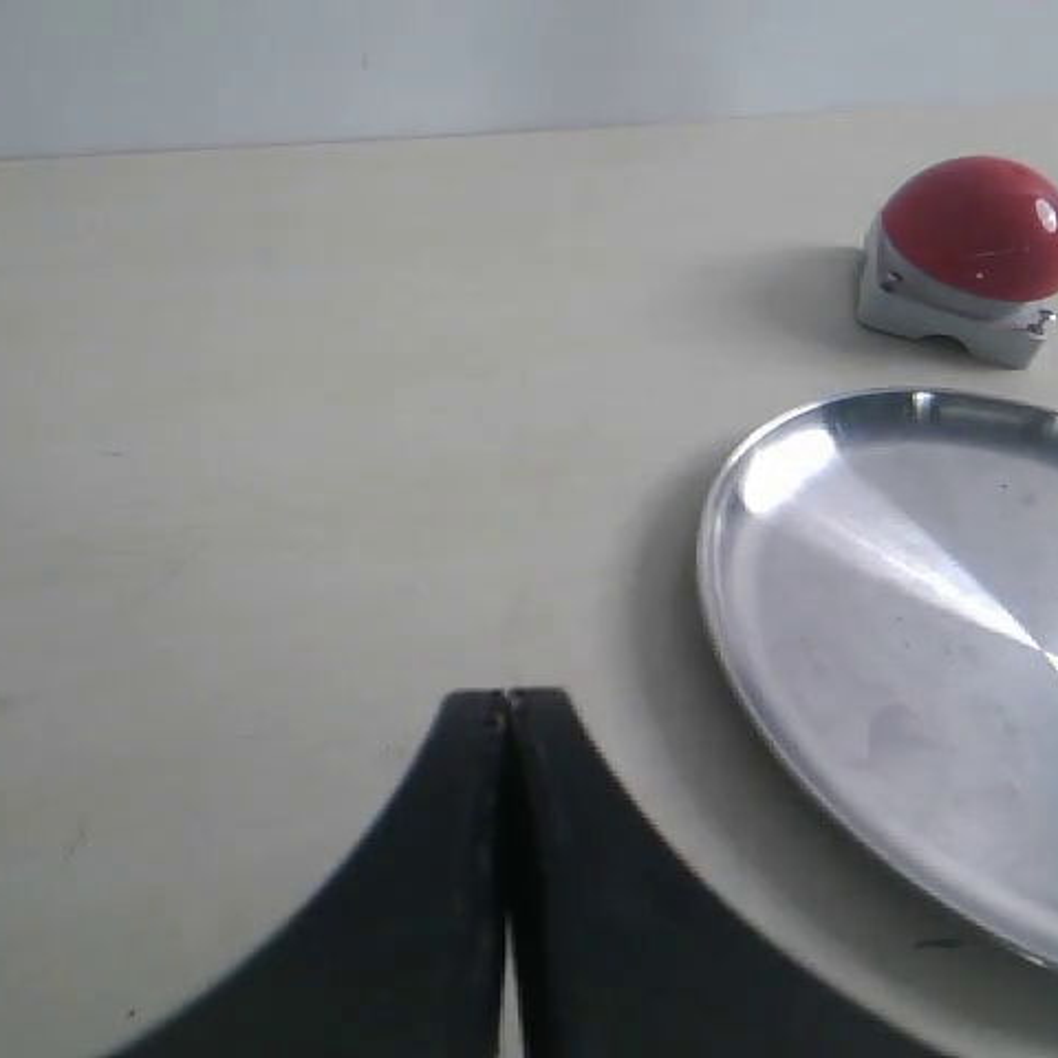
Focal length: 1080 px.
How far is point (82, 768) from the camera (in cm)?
31.6
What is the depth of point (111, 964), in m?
0.278
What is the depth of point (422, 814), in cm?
8.8
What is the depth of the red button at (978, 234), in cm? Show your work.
Actual size ≈ 6.8 cm
Endpoints: (969, 292), (992, 157)
Size in the image = √((992 - 969)² + (292 - 157)²) = 137 px
Distance = focal length × actual size / size in the image = 1080 × 6.8 / 137 = 53.6 cm
